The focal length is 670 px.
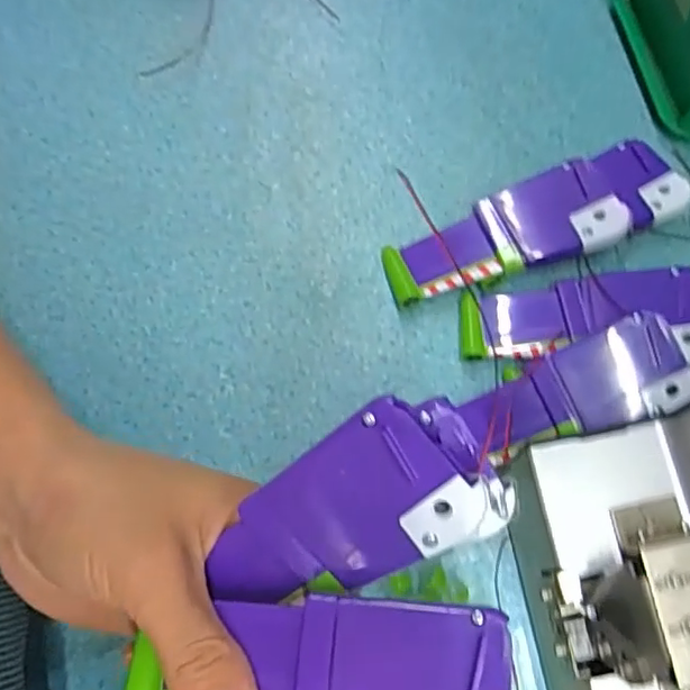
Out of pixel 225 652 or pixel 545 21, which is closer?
pixel 225 652

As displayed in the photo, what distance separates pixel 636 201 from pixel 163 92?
0.268m

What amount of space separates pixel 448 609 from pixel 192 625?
0.249ft

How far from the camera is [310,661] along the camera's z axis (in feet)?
0.642

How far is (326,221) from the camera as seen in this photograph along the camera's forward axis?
1.212 ft

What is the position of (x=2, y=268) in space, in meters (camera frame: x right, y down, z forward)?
(-0.178, -0.039, 0.371)

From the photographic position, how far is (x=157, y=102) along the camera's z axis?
0.398 m

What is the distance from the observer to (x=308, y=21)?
0.412 m

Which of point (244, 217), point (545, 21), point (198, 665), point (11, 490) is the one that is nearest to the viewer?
point (198, 665)

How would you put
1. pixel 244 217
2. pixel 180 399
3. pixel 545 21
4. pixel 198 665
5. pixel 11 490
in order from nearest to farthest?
pixel 198 665, pixel 11 490, pixel 180 399, pixel 244 217, pixel 545 21

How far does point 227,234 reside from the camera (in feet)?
1.223

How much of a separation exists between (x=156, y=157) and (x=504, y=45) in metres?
0.214

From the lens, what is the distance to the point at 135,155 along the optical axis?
1.276ft

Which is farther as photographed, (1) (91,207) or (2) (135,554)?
(1) (91,207)

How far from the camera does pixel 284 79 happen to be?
404mm

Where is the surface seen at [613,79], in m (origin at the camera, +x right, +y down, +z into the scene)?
(0.158, -0.155, 0.391)

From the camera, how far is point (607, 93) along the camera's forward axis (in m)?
0.387

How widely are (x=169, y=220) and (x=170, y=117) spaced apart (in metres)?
0.063

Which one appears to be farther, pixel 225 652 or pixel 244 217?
pixel 244 217

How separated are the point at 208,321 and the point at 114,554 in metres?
0.173

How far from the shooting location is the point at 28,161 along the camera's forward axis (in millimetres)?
394

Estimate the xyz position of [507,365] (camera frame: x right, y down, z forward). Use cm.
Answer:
(8.1, 1.1, 32.6)

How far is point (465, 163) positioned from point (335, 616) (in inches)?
10.45
